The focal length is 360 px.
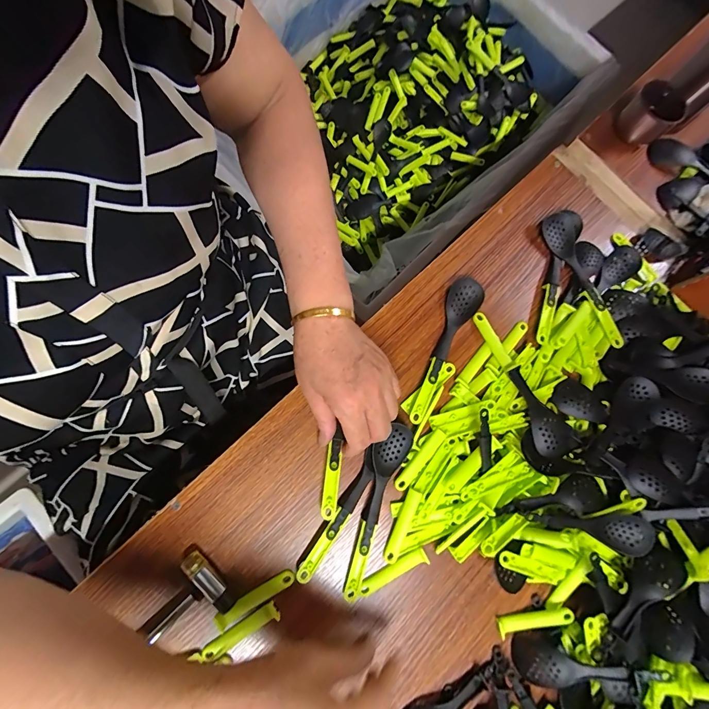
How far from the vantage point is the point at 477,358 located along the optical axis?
420 millimetres

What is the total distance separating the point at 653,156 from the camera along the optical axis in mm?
510

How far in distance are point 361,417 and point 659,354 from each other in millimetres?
377

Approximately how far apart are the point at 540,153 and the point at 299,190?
0.62 m

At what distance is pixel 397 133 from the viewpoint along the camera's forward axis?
836mm

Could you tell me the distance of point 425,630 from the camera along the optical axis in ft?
1.19

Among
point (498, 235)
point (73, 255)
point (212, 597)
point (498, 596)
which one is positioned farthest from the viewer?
point (498, 235)

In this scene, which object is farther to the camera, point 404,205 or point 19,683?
point 404,205

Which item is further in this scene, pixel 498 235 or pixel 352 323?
pixel 498 235

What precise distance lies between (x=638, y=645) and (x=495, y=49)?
3.553ft

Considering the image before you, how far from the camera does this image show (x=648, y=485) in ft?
1.22

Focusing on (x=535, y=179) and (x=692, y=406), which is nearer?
(x=692, y=406)

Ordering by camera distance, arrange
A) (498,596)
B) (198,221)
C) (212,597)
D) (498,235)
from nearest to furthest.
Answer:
1. (198,221)
2. (212,597)
3. (498,596)
4. (498,235)

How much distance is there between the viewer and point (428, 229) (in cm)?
69.4

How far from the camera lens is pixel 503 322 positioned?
43.9 cm

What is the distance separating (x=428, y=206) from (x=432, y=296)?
0.50m

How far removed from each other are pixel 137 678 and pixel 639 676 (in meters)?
0.41

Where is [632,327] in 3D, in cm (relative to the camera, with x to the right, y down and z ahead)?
(32.9, -3.1, 42.3)

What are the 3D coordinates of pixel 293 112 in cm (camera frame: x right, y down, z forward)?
(-5.4, -21.5, 31.7)

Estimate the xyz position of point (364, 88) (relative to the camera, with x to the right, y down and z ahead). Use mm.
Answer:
(25, -650, 874)

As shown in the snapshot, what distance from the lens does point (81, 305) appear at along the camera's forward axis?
20.8 cm

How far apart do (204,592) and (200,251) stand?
302 millimetres

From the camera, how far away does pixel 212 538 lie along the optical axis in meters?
0.35
